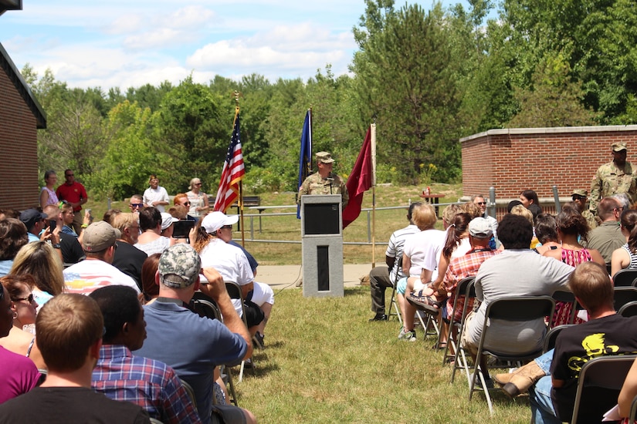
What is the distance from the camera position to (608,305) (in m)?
3.97

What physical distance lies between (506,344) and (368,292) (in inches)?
256

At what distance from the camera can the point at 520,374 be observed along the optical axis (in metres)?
4.56

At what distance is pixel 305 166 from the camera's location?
44.1 feet

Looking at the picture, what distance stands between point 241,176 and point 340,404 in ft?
20.5

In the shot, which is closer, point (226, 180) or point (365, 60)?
point (226, 180)

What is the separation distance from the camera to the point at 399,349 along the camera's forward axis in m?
7.88

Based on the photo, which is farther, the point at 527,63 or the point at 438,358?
the point at 527,63

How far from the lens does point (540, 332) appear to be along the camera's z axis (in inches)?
219

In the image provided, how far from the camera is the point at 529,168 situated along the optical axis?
1945 cm

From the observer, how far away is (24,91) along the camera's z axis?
70.0 feet

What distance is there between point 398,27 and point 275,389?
3346cm

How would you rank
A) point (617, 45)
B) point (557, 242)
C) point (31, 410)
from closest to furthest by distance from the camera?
point (31, 410) < point (557, 242) < point (617, 45)

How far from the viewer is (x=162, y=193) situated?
665 inches

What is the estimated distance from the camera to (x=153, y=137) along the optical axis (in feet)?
162

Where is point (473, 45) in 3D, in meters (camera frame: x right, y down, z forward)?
(14.38, -15.49, 68.00)

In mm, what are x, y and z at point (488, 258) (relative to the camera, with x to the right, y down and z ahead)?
(1446, 398, 6250)

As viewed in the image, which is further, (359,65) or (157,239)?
(359,65)

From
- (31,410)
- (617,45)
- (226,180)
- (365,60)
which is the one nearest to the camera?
(31,410)

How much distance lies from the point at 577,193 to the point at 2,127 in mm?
15318

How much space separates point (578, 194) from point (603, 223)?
3525 mm

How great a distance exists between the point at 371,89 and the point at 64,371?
38.7 m

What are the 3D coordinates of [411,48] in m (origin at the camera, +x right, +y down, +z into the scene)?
(4.75, -8.38, 37.66)
